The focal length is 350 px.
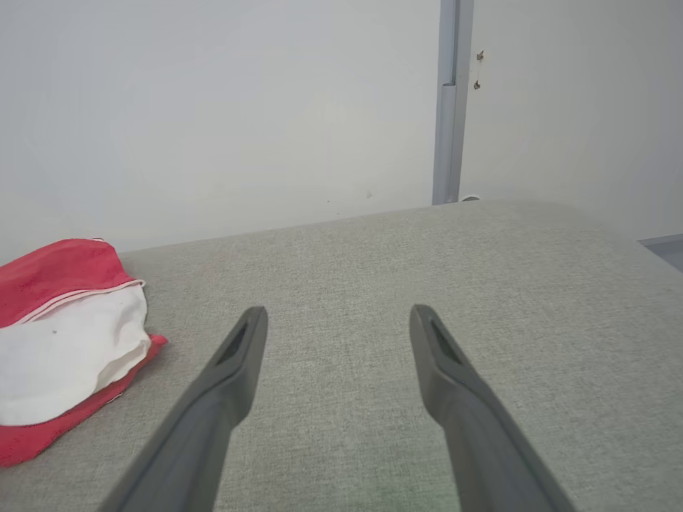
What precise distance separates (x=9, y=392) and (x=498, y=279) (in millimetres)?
326

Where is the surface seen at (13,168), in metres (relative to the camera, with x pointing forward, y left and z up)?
(0.475, 0.454, 0.122)

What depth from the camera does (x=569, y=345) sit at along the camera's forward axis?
8.45 inches

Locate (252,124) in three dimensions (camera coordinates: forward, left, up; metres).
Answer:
(0.491, 0.122, 0.179)

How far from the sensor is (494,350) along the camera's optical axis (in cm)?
21.3

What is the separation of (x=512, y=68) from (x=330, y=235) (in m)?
0.424

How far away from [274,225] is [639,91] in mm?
643

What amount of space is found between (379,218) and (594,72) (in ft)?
1.549

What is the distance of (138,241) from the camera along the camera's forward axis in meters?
0.551

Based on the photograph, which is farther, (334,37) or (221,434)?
(334,37)

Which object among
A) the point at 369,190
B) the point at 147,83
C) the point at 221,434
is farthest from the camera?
the point at 369,190

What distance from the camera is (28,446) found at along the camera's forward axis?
0.171 metres

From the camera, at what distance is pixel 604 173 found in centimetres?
67.4

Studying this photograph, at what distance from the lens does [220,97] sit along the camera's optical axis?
1.542 feet

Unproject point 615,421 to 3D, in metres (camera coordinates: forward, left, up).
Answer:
(0.171, -0.138, -0.083)

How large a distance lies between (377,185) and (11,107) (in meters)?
0.497

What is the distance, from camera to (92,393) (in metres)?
0.190

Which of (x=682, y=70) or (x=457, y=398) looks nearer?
(x=457, y=398)

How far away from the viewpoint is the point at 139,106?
0.461m

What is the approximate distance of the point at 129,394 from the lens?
20.3 centimetres

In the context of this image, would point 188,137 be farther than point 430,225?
Yes

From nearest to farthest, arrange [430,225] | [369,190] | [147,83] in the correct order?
[430,225], [147,83], [369,190]

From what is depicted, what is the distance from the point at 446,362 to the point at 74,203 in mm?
605
